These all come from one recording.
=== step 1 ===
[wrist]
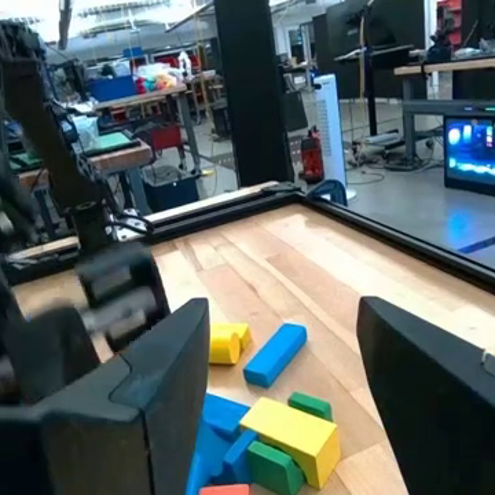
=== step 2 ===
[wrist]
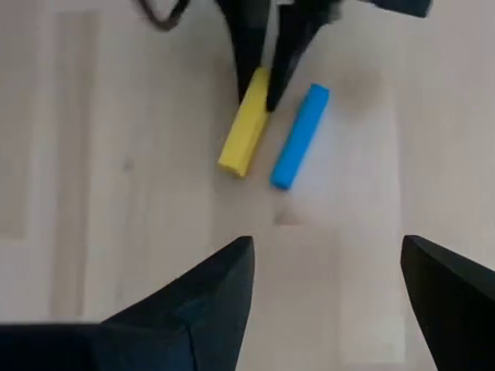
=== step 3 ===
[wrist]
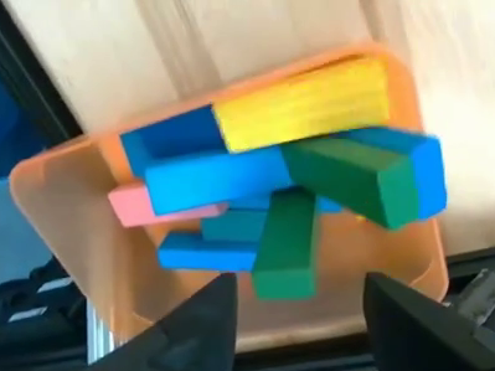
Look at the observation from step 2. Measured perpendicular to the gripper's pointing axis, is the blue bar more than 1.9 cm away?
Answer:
Yes
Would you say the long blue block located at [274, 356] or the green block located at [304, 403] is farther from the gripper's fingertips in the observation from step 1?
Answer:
The long blue block
